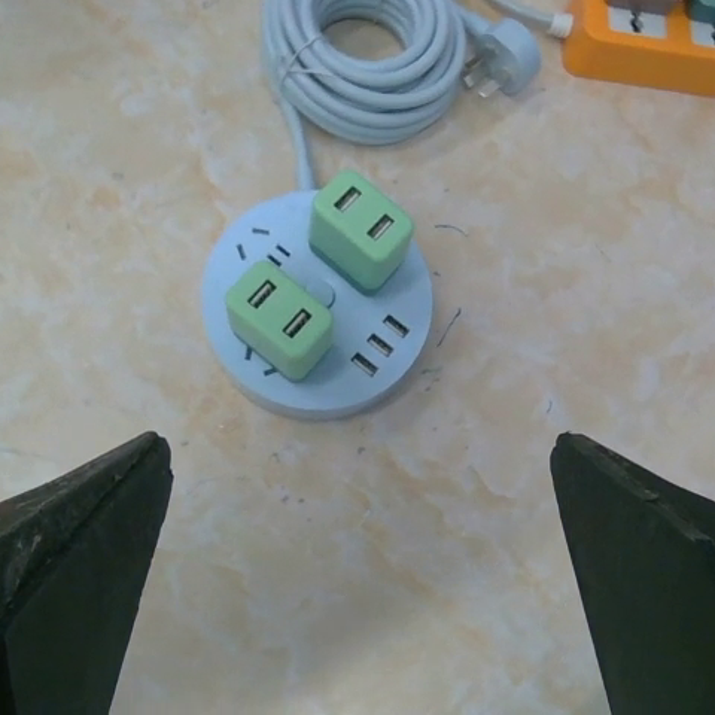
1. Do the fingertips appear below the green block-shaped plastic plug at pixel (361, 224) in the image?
Yes.
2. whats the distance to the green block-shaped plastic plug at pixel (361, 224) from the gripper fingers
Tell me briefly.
0.14 meters from the fingertips.
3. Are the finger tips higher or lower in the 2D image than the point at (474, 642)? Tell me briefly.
In the 2D image, the finger tips appear higher than the point at (474, 642).
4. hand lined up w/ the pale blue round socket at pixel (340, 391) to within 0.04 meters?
no
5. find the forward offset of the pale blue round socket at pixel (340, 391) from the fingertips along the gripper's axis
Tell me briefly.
0.10 meters along the approach axis.
